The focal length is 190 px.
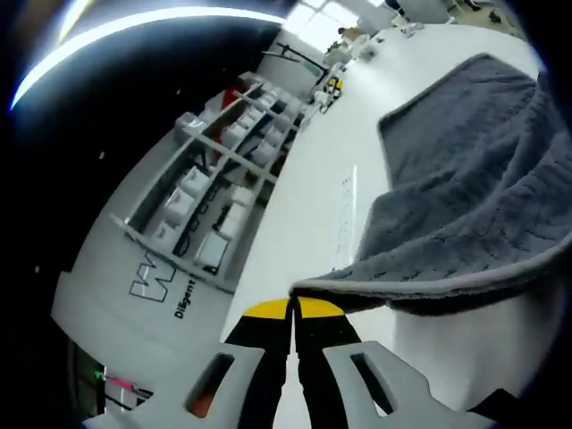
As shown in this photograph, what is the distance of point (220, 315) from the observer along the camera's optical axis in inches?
79.46

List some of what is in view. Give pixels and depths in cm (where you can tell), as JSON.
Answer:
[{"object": "white table", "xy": [313, 214], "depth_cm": 46.8}, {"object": "grey towel", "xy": [465, 206]}]

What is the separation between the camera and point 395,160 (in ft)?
0.892

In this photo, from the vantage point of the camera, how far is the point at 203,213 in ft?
8.211

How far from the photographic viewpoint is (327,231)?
1.233ft

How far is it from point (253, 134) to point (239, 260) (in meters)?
2.594

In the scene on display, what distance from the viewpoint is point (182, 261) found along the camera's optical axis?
1546 mm

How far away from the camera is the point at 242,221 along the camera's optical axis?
2.243 meters

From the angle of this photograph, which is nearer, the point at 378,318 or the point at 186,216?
the point at 378,318

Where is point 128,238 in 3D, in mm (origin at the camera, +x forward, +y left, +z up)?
(1773, 2071, -310)

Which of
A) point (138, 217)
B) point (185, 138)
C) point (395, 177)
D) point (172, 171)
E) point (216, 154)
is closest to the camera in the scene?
point (395, 177)

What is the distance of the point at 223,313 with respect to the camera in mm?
2061

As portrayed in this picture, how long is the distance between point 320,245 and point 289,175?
599 mm

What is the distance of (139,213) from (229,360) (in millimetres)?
2195

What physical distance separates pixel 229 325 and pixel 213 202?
7.597 ft

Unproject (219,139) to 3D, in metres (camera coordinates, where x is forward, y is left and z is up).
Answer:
(3.164, 1.292, 1.377)

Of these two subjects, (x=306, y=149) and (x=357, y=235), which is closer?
(x=357, y=235)

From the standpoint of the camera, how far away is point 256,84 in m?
3.635
